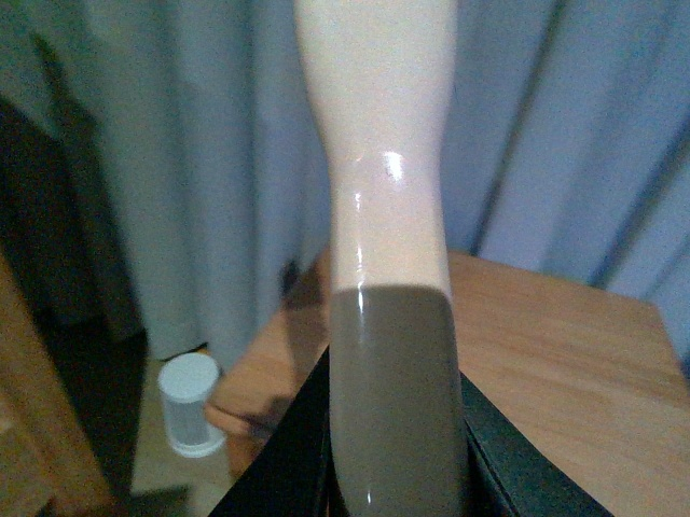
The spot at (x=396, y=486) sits 0.06 metres from the camera.
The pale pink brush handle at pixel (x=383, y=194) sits 0.08 metres from the camera.
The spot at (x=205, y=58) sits 0.61 metres from the camera.
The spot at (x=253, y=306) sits 0.90 metres from the camera.
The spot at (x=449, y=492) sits 0.07 metres from the camera.
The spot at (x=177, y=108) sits 0.66 metres from the camera.
